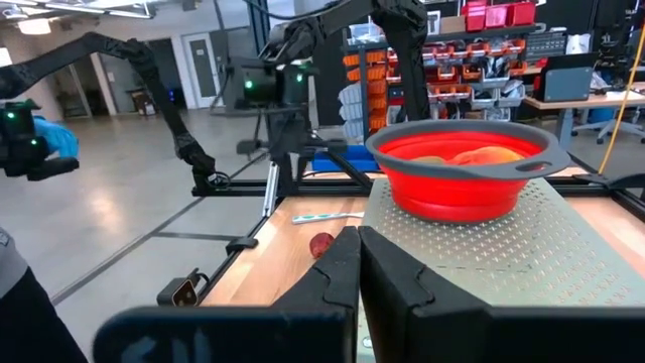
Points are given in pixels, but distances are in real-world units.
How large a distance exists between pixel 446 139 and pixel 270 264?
35.6cm

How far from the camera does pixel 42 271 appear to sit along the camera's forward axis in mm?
2214

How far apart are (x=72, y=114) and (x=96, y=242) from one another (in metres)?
4.409

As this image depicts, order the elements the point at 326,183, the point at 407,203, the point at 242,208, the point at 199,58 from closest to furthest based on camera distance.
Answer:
the point at 407,203 < the point at 326,183 < the point at 242,208 < the point at 199,58

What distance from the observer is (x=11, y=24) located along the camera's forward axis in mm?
4663

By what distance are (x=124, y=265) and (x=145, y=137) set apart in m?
4.028

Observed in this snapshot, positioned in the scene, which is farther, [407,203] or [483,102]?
[483,102]

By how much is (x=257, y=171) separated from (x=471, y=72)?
2367mm

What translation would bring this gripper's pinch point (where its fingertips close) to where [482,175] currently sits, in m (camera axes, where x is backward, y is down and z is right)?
(-0.158, -0.025, 0.120)

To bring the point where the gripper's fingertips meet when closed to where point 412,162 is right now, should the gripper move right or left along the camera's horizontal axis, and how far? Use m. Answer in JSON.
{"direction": "right", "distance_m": 0.073}

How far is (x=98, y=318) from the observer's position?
172.1cm

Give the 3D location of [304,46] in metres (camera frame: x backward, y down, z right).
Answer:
(-0.483, -0.204, -0.028)

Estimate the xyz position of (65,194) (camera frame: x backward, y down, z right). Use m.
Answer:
(-3.633, 0.117, -2.925)

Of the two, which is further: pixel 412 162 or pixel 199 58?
pixel 199 58

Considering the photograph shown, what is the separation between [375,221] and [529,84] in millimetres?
2289

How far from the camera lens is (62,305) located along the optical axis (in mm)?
1850

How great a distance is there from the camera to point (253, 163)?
382.4 centimetres

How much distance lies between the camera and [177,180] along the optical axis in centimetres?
368.0

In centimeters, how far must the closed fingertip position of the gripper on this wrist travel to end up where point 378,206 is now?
30.2

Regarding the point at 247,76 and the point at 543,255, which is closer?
the point at 543,255

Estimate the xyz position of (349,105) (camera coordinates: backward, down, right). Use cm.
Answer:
(-284.9, -68.6, 22.3)

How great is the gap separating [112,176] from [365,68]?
11.276 feet

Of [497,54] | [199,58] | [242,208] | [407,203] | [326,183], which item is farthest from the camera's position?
[199,58]

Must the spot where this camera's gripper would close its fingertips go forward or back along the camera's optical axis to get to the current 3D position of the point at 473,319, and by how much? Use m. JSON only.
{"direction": "back", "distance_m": 0.072}

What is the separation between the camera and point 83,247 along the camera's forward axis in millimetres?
2470

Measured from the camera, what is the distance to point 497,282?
25.6 centimetres

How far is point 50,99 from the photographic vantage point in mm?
5410
